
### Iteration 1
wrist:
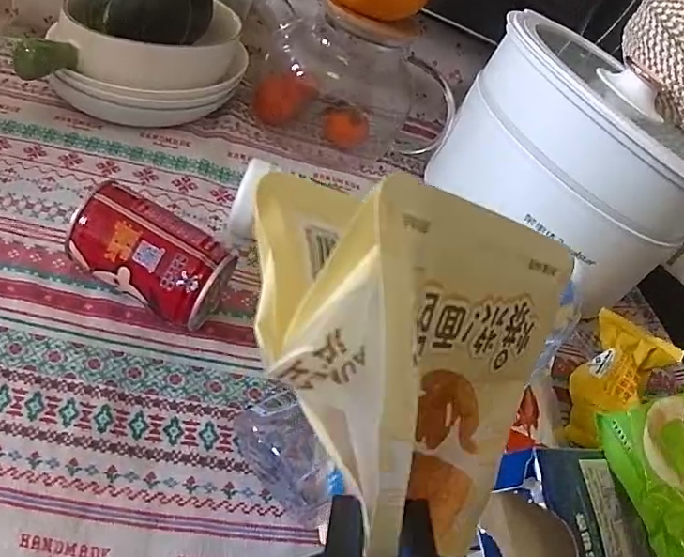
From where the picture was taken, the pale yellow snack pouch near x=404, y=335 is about 3.8 in away.
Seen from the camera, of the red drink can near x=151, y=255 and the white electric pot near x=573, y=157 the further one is the white electric pot.
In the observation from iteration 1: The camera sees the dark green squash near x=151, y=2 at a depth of 14.8 in.

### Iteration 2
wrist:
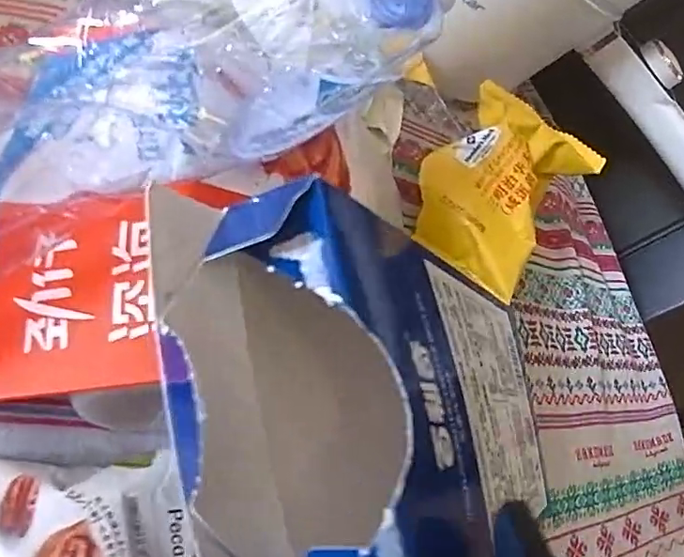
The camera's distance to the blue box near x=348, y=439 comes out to 3.7 in.
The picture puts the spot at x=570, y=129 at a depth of 22.4 in.

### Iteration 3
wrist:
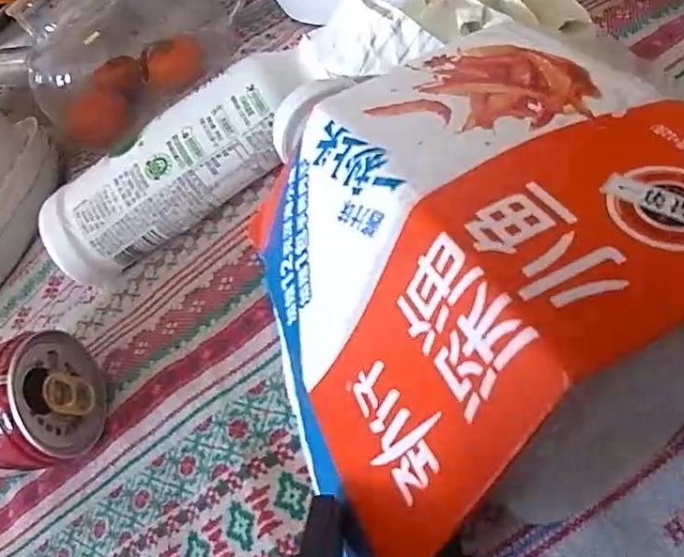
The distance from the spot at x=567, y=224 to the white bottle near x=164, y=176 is 6.9 in.
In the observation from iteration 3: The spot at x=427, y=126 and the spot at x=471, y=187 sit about 1.1 in from each other.
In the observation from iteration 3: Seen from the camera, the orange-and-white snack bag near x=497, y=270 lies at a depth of 3.8 in.

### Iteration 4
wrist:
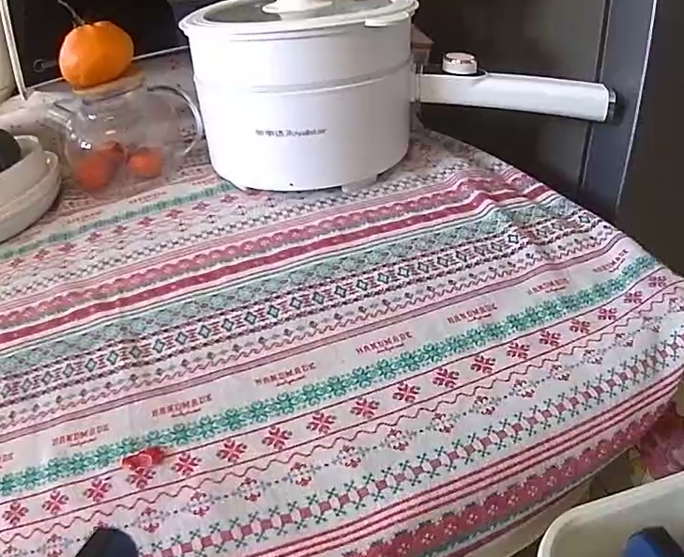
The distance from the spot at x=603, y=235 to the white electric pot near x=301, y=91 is 11.5 in.
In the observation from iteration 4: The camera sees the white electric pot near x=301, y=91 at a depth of 19.1 in.
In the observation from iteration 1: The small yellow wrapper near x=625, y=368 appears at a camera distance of 14.4 in.
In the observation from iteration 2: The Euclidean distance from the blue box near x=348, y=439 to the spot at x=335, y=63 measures 4.5 in.
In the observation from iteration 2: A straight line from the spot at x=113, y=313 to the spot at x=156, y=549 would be 2.2 in long.
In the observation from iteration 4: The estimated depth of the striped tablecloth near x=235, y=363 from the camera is 15.0 in.
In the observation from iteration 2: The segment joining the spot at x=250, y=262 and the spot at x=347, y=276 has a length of 0.7 in.
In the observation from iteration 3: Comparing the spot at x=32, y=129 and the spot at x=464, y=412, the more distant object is the spot at x=32, y=129.
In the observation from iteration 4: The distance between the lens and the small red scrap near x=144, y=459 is 12.3 in.
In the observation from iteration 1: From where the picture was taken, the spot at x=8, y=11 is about 18.0 in away.
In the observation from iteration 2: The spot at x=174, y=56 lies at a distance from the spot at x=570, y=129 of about 20.3 in.
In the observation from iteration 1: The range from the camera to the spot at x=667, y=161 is 13.0 in.
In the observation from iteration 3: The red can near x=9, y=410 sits 6.6 in from the camera.
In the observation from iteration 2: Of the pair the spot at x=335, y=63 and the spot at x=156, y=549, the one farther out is the spot at x=335, y=63.
